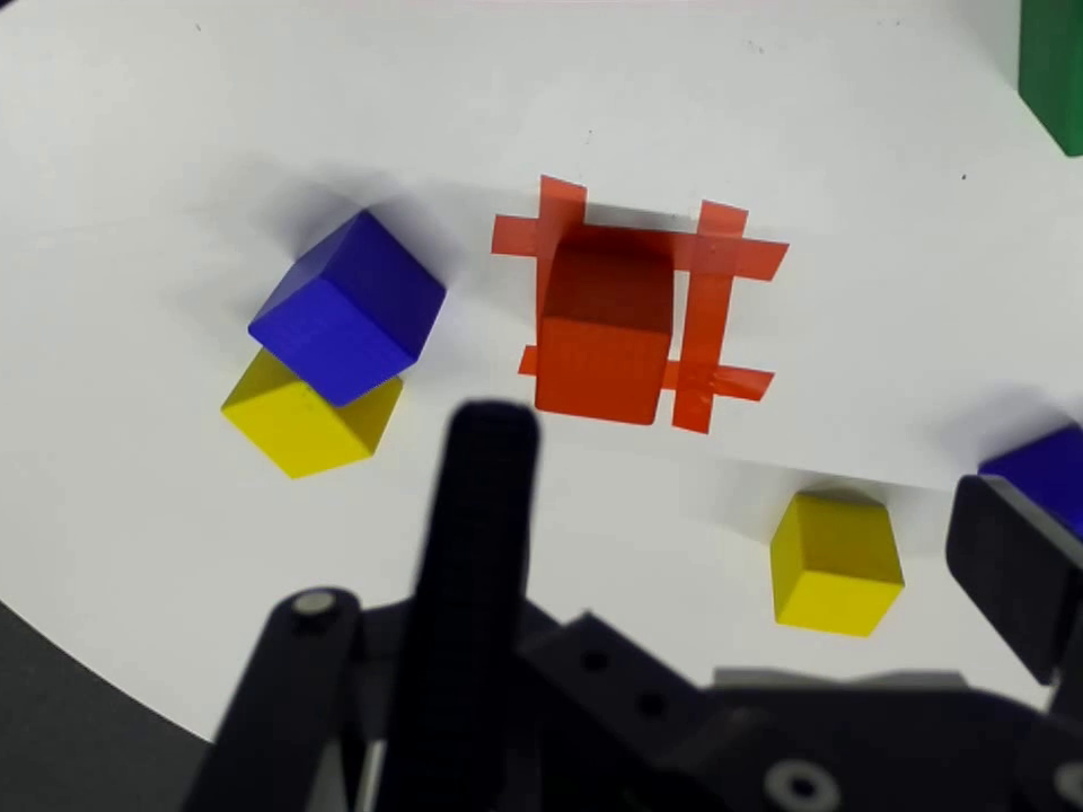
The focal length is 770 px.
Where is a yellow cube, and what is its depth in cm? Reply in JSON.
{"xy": [836, 563], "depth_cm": 37.7}
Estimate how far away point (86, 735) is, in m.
1.82
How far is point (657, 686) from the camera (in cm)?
8.8
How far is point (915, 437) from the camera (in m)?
0.37
